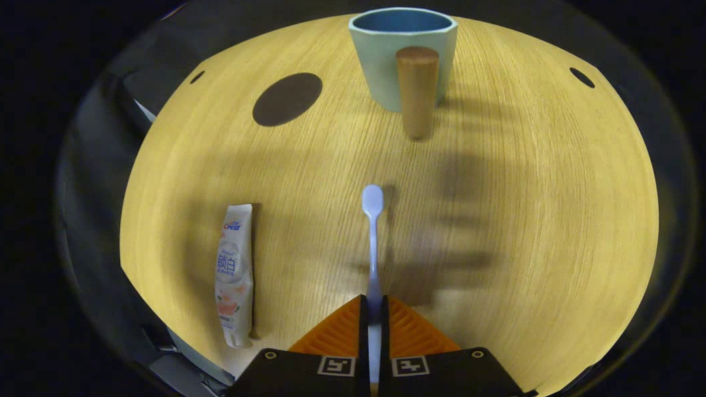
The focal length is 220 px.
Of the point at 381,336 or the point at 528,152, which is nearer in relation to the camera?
the point at 381,336

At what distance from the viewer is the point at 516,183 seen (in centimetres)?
13.8

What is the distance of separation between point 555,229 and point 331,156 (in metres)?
0.21

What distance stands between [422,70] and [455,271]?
0.14 metres

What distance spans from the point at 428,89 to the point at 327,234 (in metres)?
0.13

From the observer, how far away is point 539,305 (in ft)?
0.34

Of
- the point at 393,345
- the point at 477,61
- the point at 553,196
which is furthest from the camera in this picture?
the point at 477,61

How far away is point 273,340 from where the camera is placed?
150 mm

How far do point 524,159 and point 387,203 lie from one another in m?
0.13

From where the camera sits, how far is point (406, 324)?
9.3 centimetres

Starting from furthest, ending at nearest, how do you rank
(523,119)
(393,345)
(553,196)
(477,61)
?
(477,61) > (523,119) > (553,196) > (393,345)

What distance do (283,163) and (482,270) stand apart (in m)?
0.20

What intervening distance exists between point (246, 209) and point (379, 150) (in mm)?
131

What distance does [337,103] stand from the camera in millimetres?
198

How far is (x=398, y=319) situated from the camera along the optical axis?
9.8cm

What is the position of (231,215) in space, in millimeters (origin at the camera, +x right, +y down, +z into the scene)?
(-116, 16, 181)

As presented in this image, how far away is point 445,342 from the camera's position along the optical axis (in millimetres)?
70

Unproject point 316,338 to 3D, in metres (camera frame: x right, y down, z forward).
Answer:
(-0.019, 0.074, 0.080)

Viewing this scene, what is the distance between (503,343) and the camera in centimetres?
10.3

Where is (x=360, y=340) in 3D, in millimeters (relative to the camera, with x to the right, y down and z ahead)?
(2, 74, 79)

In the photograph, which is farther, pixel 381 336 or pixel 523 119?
pixel 523 119

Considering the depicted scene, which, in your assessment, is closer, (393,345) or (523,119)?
(393,345)

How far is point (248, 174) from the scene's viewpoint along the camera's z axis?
20.0cm
